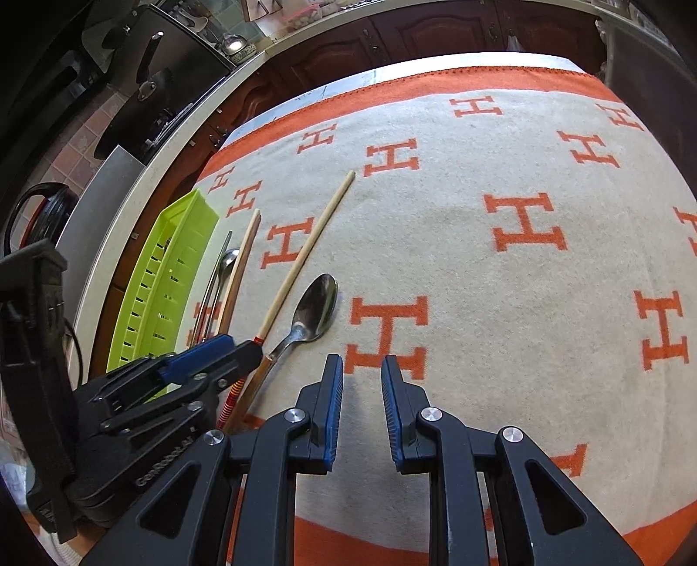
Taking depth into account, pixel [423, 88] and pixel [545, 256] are 25.1 cm apart.
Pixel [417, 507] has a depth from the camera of 10.2 cm.
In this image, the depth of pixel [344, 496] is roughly 11.8 cm.
